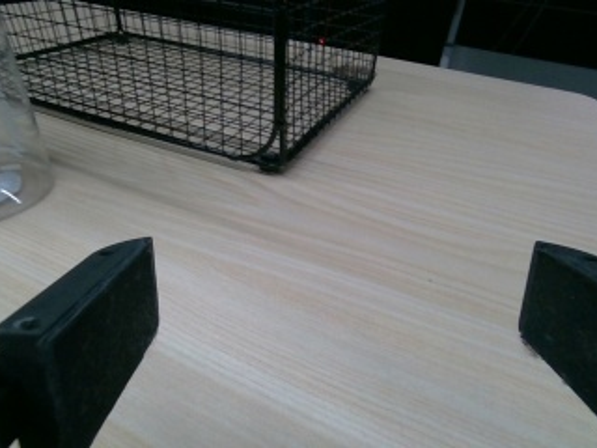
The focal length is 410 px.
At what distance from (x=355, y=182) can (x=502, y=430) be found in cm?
16.2

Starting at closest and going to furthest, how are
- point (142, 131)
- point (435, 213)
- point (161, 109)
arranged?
point (435, 213)
point (142, 131)
point (161, 109)

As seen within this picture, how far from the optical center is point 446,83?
0.442 metres

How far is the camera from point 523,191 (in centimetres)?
26.9

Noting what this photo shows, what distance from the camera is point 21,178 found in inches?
8.25

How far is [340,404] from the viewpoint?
5.66 inches

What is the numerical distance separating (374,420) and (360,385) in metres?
0.013

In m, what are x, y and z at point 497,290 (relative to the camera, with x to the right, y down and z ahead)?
(0.095, 0.032, 0.194)

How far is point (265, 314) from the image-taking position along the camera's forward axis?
17.3 centimetres

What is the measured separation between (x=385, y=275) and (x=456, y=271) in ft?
0.122

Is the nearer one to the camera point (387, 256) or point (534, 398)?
point (534, 398)

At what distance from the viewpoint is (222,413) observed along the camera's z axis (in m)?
0.138

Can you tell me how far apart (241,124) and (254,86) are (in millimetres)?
79

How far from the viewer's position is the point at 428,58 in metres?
1.844

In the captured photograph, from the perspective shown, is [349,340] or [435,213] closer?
[349,340]

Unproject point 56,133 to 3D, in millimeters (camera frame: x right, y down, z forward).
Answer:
(-175, -66, 292)

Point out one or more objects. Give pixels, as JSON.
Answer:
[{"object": "basket", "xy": [183, 75]}]

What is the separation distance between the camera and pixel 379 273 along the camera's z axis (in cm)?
19.8
